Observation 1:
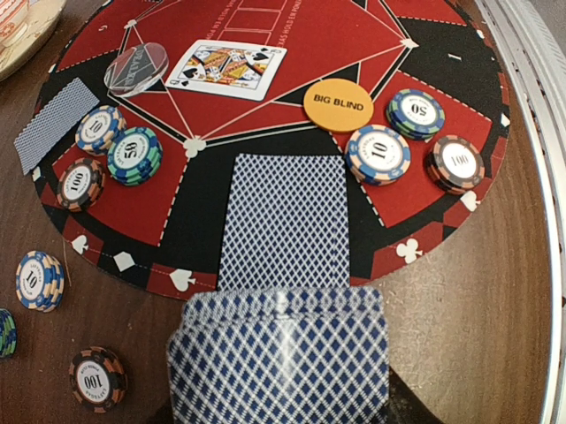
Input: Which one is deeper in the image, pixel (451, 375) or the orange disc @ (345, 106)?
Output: orange disc @ (345, 106)
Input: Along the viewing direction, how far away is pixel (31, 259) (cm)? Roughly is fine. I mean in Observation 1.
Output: 15
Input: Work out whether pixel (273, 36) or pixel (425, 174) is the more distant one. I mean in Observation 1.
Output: pixel (273, 36)
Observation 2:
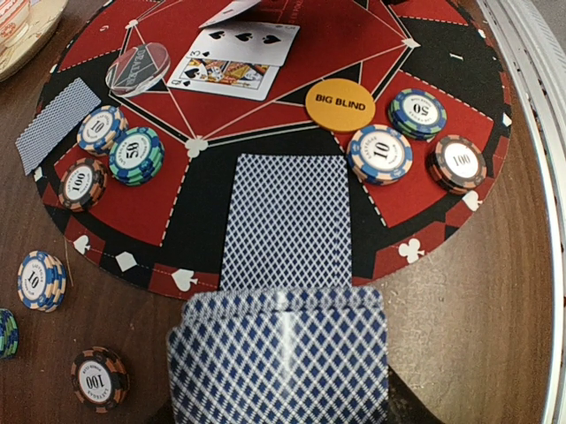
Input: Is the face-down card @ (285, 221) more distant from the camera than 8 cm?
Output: yes
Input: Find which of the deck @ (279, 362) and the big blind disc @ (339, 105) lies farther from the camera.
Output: big blind disc
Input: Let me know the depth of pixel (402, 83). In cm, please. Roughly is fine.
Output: 20
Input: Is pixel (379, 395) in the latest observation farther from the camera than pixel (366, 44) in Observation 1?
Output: no
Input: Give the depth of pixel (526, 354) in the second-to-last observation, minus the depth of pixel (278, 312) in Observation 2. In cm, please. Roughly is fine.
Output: 7
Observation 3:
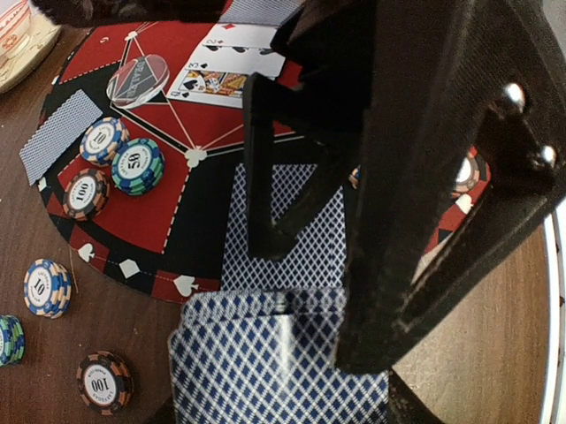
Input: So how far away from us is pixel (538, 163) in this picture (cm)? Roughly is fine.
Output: 5
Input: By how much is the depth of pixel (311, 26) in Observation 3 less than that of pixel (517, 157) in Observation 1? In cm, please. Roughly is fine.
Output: 11
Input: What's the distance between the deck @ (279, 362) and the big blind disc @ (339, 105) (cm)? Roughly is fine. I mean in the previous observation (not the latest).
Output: 17
